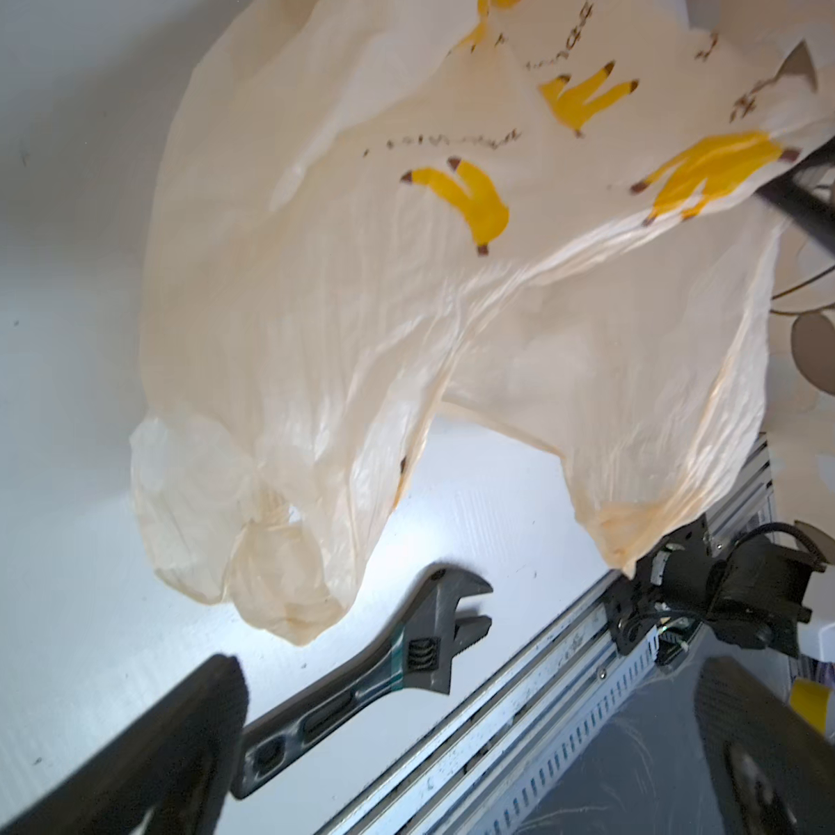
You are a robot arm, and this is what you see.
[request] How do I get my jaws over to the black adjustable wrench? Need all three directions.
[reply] Move 0.07m left, 0.20m down and 0.14m forward.
